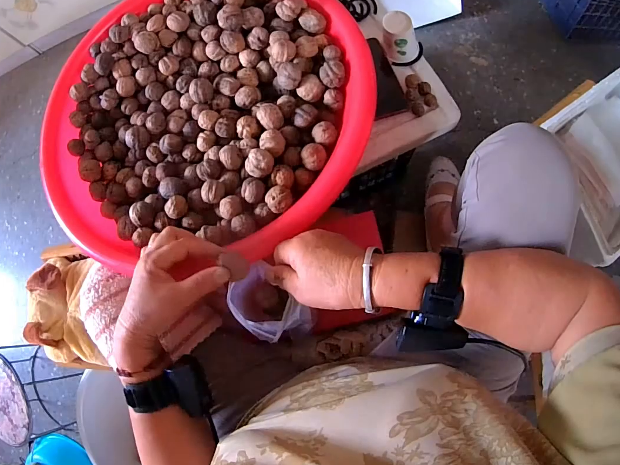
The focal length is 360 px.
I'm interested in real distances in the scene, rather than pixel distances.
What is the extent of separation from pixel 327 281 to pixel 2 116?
66.77 inches

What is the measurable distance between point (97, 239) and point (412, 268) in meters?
0.407

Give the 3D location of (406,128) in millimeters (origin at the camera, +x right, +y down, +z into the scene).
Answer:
(168, -170, 582)

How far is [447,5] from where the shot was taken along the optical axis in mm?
908

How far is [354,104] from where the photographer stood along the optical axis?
426mm

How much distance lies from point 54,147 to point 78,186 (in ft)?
0.297

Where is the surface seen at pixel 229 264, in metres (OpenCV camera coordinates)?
(-0.080, 0.033, 0.358)

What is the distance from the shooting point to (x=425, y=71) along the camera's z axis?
23.36 inches

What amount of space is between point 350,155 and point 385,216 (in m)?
0.474

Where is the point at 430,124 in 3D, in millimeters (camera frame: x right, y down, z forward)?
(213, -178, 578)

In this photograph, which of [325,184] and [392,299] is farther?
[325,184]

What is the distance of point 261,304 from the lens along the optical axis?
1.597 ft

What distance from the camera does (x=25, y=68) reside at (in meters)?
1.158

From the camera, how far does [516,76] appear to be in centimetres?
90.5

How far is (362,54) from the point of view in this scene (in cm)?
43.7

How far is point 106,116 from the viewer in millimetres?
525

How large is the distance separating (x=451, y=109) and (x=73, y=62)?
67.7 centimetres

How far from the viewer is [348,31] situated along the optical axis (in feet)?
1.459

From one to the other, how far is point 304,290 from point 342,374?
101 millimetres
